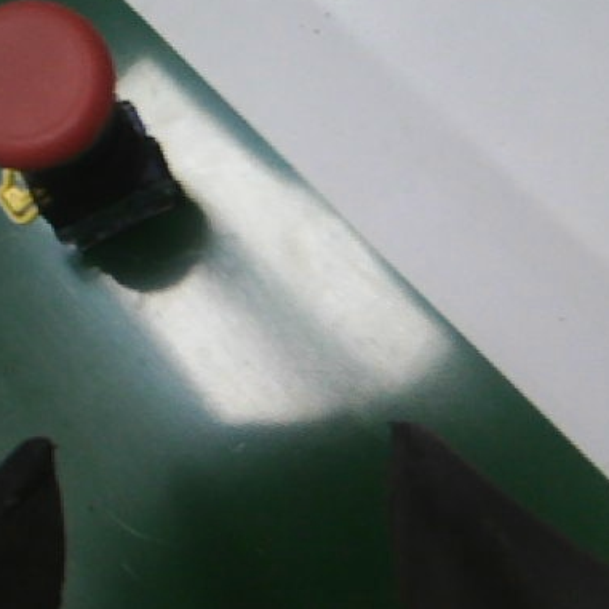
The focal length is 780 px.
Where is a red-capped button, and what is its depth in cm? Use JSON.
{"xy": [31, 67], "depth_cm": 15.1}
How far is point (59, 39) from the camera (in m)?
0.151
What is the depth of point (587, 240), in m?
0.289
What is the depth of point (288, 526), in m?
0.210
